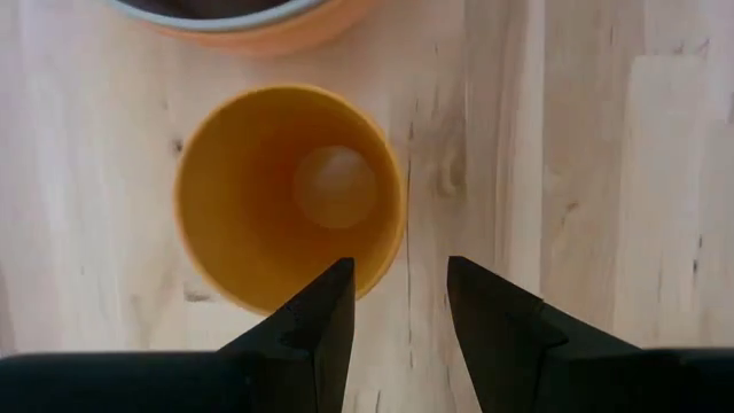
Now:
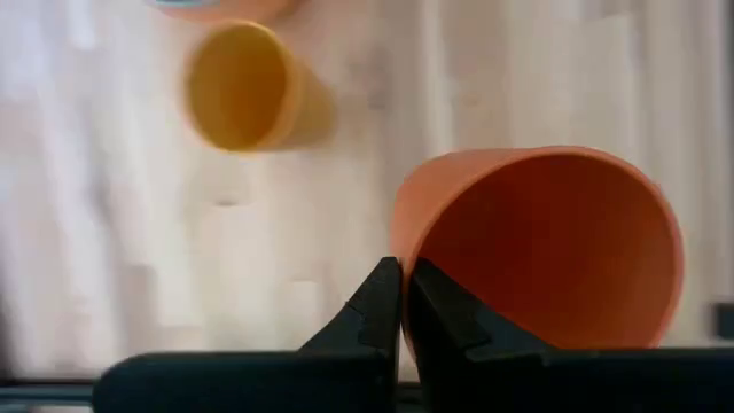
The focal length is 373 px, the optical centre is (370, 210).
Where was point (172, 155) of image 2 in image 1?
[118, 216]
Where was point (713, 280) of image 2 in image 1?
out of view
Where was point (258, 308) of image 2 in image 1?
out of view
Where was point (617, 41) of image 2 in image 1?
out of view
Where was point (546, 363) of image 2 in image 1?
on the gripper
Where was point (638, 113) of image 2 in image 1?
out of view
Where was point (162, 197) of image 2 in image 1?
[96, 275]
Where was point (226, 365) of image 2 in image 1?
on the gripper
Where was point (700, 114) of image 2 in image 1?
out of view
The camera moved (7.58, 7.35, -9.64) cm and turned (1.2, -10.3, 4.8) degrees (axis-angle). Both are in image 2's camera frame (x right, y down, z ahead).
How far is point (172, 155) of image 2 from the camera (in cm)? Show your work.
In image 1: (118, 216)
Lens distortion: small
Corrected for the turn = (118, 216) rotated by (-1.2, 10.3, -4.8) degrees = (207, 239)
Parallax in y = 239 - 155 = 84 px
Pixels from centre = 239 - 210 = 29 px
Depth = (focal length × move down - pixels from centre × move ahead) / parallax = (373 × 7.35 - 29 × (-9.64)) / 84 = (2741.55 - (-279.56)) / 84 = 3021.11 / 84 = 36.0 cm
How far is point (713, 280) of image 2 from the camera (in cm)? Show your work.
In image 1: out of view, so can't triangulate
Depth ≈ 26.5 cm
